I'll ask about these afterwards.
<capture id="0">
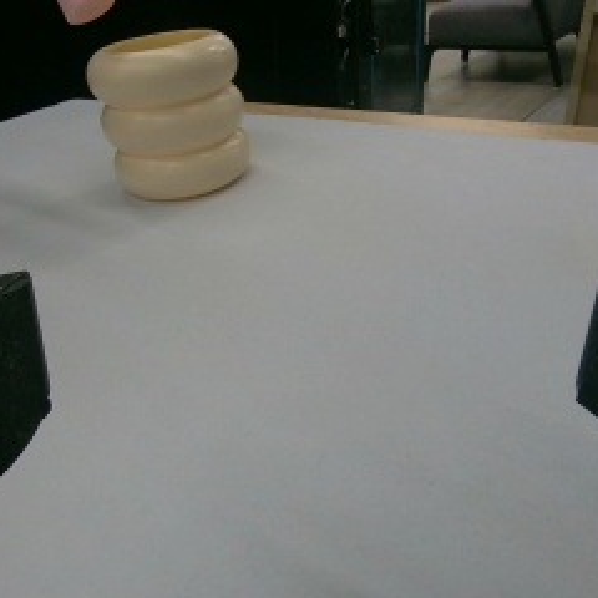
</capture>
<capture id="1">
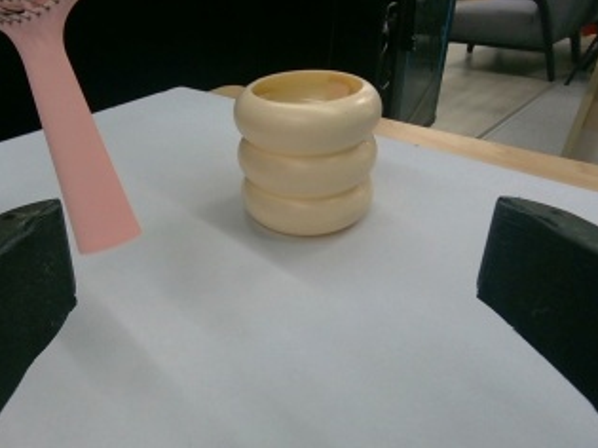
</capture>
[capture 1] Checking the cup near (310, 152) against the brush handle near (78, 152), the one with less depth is the brush handle.
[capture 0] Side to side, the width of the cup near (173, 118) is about 9.6 centimetres.
